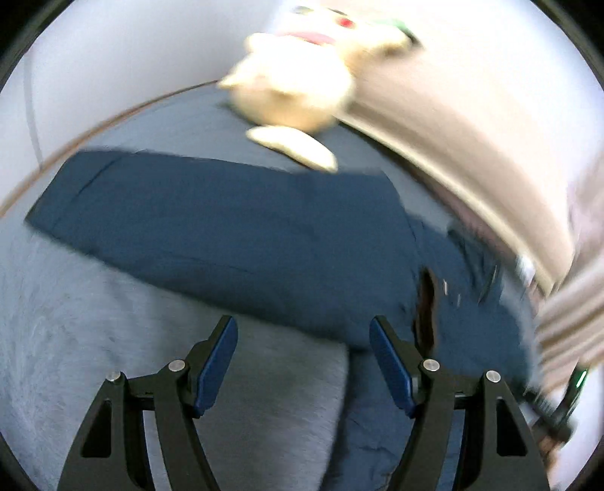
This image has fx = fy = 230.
> The spot at pixel (x=175, y=286) and the cream plush toy at (x=298, y=87): which one is nearer to the camera?
A. the spot at pixel (x=175, y=286)
B. the cream plush toy at (x=298, y=87)
A
> The spot at pixel (x=129, y=133) and the spot at pixel (x=268, y=261): which one is nearer to the camera?
A. the spot at pixel (x=268, y=261)
B. the spot at pixel (x=129, y=133)
A
> Distance of the spot at pixel (x=289, y=304) from the lens?
A. 82 mm
B. 153 mm
B
> Tell me the distance from the camera to the spot at pixel (x=382, y=301).
A. 84 mm
B. 42 mm
C. 21 mm
D. 167 mm
D
> the depth at the spot at pixel (x=296, y=453)?
A. 69 mm
B. 124 mm
B
> Report the depth value at the spot at pixel (x=328, y=329).
A. 217 mm
B. 155 mm
B
